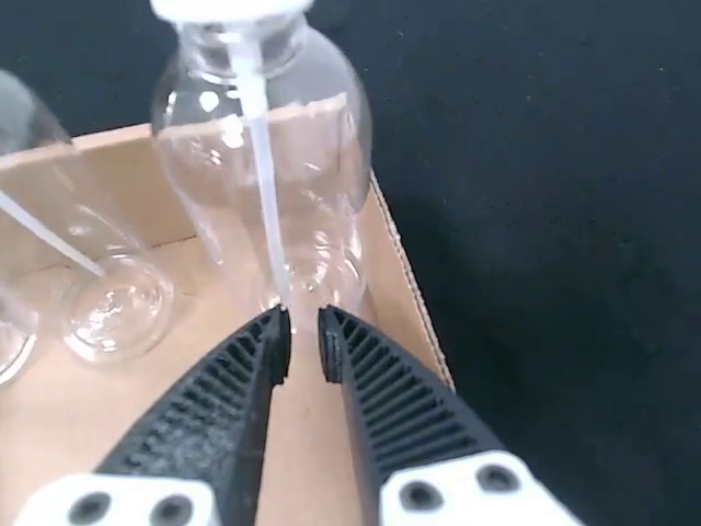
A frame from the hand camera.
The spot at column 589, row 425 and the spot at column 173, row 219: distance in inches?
5.5 inches
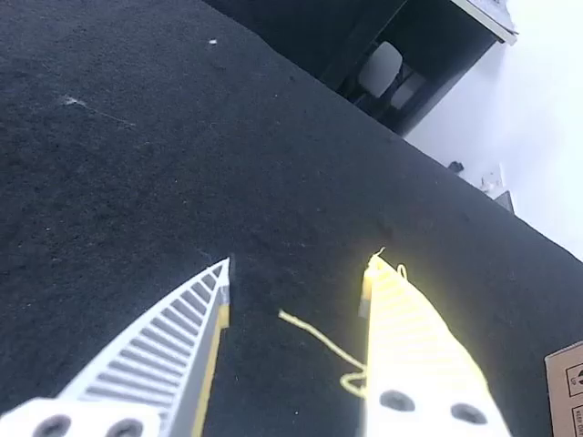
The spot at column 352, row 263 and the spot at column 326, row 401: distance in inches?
3.8 inches
